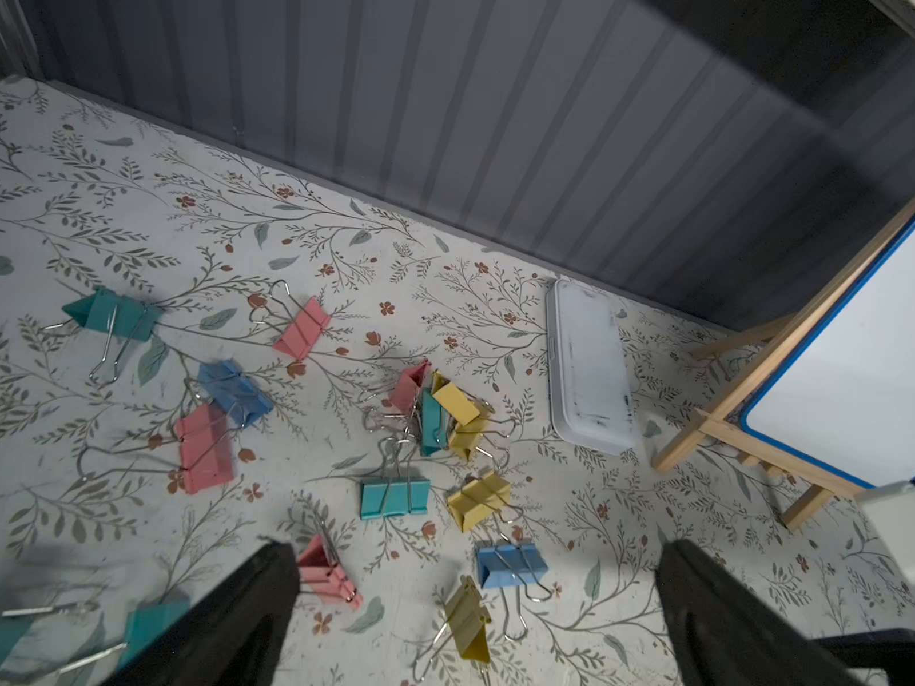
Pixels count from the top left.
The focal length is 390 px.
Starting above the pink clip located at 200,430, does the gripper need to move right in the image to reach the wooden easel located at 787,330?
yes
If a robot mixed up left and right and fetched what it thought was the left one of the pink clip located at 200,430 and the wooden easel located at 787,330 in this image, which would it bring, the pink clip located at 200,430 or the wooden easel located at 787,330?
the wooden easel
